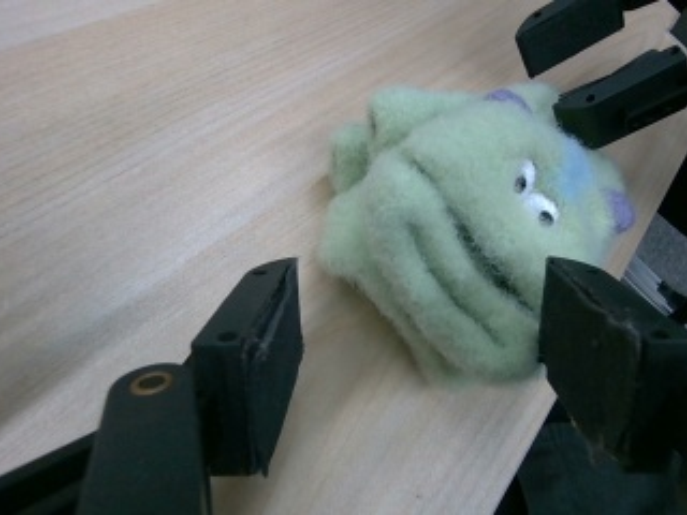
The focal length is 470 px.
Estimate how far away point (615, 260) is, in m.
0.196
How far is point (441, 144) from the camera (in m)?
0.113
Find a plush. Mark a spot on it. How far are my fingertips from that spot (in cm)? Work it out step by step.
Where the fingertips would meet: pixel (426, 288), depth ≈ 11.4 cm
Plush: pixel (475, 194), depth ≈ 11.3 cm
Ahead = object depth − fingertip depth = 11.3 − 11.4 = -0.1 cm
Right of the fingertips ≈ 1.2 cm
Down from the fingertips ≈ -2.3 cm
Straight-line distance = √(ahead² + right² + down²) = √((-0.1)² + 1.2² + (-2.3)²) = 2.6 cm
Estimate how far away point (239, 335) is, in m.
0.071
